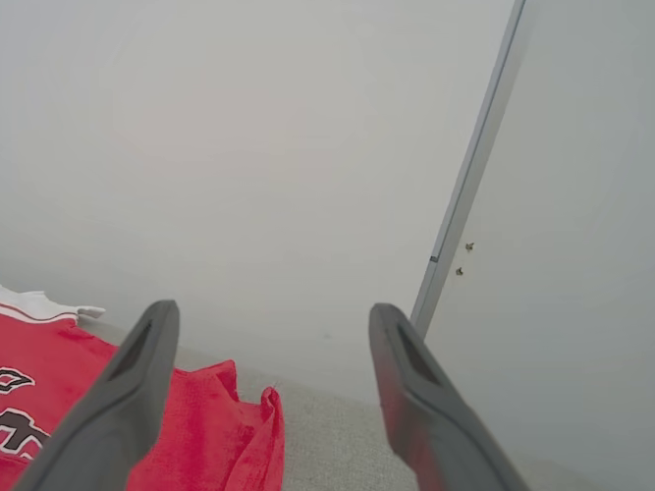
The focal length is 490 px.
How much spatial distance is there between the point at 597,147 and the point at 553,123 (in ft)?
0.21

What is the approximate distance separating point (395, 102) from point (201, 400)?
15.64 inches

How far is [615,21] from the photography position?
567mm

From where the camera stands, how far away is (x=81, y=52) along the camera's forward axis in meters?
0.58

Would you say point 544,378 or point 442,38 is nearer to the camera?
point 442,38

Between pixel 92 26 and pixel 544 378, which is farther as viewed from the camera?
pixel 544 378

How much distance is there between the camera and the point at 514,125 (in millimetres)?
613

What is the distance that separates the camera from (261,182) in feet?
2.03

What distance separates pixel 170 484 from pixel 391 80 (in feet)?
1.54

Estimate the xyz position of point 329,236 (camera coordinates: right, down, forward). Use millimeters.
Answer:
(2, -12, 637)

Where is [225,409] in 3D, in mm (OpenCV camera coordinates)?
(-76, 122, 357)

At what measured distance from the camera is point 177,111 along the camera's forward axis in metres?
0.60

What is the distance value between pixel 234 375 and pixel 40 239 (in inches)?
18.18

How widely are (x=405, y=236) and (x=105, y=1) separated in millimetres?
476

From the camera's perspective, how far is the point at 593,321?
69.6cm

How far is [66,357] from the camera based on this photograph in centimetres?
38.7

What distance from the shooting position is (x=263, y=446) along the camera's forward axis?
0.34 m

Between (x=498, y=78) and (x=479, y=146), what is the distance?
80 mm

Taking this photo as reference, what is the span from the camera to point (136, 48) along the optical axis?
57.5 centimetres

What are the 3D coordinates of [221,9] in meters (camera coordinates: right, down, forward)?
(-0.125, -0.280, 0.553)
